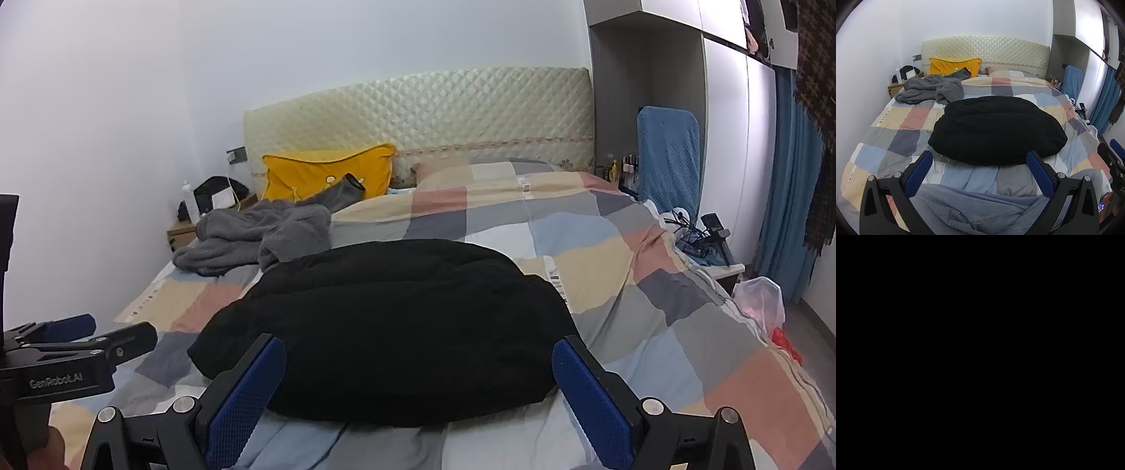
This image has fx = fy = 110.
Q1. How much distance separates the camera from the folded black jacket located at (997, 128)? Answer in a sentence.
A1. It's roughly 14 in from the lens.

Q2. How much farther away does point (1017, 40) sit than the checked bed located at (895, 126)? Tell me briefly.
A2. Close to 21 in.

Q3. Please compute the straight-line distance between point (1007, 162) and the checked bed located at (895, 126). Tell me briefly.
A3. About 26 in.

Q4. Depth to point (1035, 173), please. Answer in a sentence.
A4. I'd say 3 in.

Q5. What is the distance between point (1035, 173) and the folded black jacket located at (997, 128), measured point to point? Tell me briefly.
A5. Looks like 11 in.

